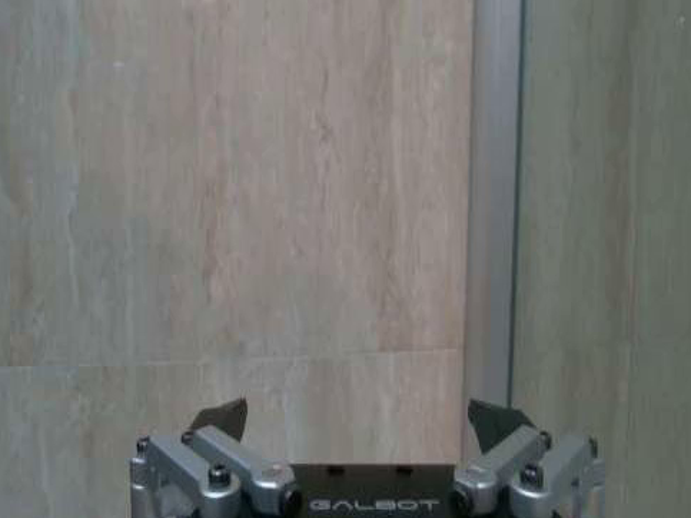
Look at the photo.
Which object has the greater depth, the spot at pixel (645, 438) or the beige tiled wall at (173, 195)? The spot at pixel (645, 438)
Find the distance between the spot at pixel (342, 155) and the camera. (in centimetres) About 43.8 cm
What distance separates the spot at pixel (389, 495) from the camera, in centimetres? About 13.7 cm
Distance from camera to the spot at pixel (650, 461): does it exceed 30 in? No
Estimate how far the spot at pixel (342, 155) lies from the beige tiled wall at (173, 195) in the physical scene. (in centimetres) About 15.7 cm
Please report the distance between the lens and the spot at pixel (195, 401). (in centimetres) About 42.6 cm
